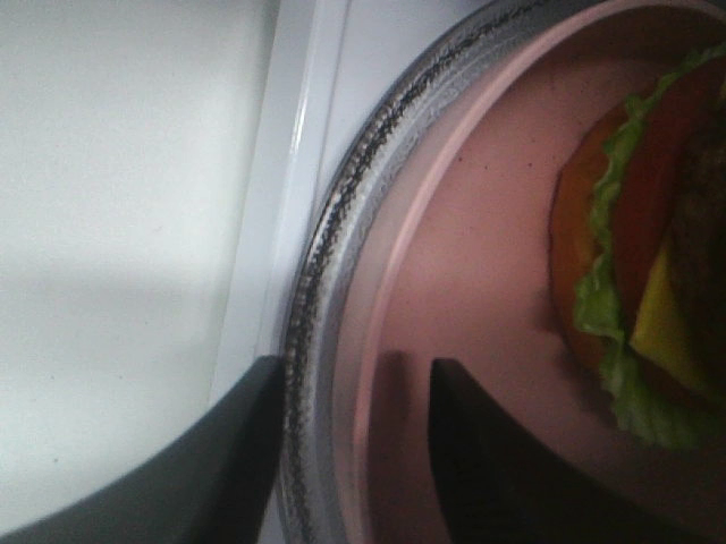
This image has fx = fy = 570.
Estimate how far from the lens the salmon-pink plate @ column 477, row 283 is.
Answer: 6.6 inches.
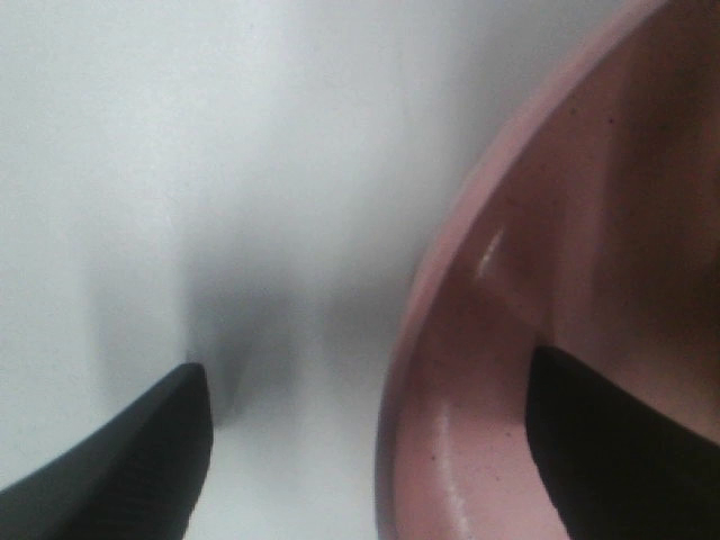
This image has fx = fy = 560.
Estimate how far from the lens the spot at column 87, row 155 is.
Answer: 4.1 inches.
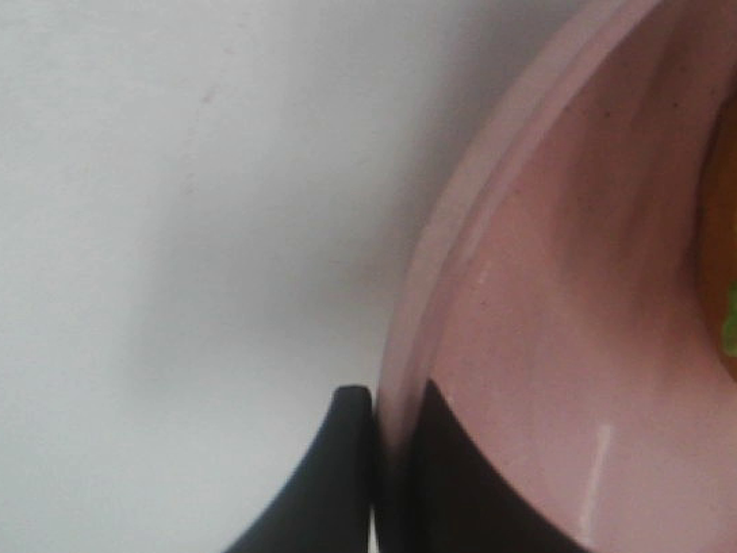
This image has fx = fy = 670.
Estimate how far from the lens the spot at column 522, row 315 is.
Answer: 5.2 inches.
